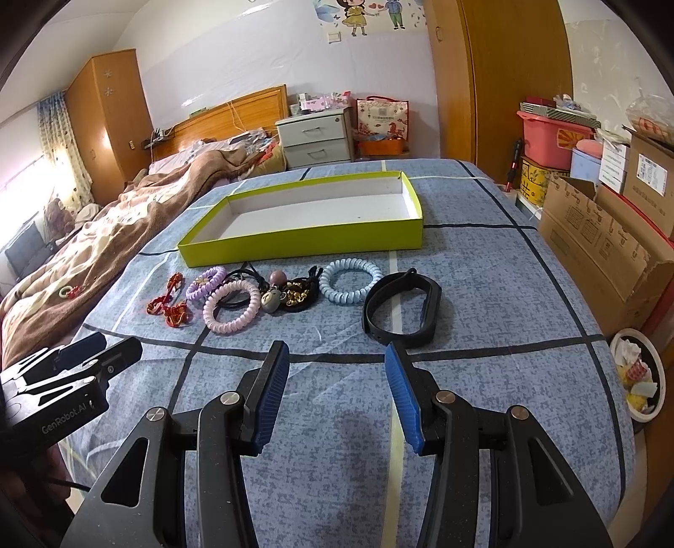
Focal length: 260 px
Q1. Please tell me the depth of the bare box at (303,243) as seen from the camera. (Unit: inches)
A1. That's 9.8 in.

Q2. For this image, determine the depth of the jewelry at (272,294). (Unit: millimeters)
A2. It's about 207 mm away.

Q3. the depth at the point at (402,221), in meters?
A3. Estimated at 0.223 m.

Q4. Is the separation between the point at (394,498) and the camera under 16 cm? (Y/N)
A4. Y

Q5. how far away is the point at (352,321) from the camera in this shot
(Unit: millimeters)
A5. That's 188 mm.

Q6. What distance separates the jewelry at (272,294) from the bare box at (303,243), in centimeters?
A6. Approximately 6.6 cm.

